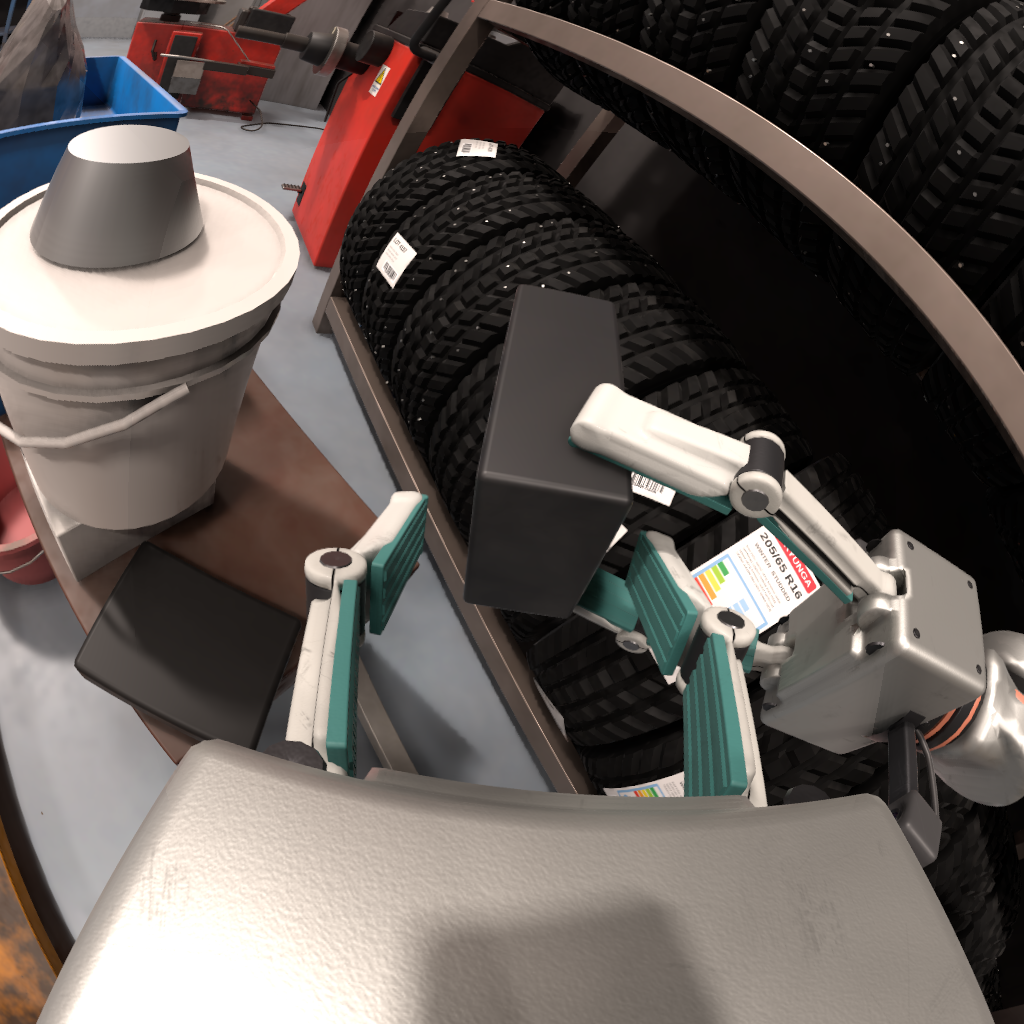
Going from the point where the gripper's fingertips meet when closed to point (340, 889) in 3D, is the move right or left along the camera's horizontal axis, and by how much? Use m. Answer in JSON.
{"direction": "left", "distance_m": 0.022}

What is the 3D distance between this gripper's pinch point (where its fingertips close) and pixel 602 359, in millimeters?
88

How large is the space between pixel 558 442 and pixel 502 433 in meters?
0.019

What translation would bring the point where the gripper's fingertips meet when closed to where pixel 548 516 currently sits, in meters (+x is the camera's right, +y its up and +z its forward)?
(0.005, 0.016, -0.014)

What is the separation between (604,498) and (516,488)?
27 millimetres

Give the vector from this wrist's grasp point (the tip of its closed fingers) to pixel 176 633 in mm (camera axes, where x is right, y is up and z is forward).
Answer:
(-249, -71, 116)

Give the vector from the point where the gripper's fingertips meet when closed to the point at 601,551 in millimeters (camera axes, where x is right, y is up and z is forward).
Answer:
(25, 3, 0)

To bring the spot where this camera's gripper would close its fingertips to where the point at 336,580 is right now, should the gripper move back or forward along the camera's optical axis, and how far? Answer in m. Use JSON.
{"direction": "back", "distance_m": 0.056}

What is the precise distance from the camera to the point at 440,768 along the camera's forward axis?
0.768 metres

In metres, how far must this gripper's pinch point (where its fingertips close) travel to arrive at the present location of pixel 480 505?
0.029

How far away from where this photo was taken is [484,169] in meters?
0.810

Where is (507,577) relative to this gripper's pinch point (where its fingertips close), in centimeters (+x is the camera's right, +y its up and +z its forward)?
(-0.8, -0.9, 2.2)

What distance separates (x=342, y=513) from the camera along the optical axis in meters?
0.465

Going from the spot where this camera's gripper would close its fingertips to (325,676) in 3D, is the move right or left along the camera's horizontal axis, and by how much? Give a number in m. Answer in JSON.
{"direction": "left", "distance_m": 0.042}

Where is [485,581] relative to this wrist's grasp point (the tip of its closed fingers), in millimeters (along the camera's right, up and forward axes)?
(-18, -11, 26)

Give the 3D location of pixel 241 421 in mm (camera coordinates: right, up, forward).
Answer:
(-284, 95, 453)

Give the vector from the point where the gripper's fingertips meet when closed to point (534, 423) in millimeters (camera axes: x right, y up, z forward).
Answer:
(1, 47, -9)

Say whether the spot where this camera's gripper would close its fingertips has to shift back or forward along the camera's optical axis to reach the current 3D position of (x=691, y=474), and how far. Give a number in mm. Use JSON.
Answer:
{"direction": "back", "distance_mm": 28}

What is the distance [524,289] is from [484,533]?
0.126 metres

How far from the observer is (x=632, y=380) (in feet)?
2.022
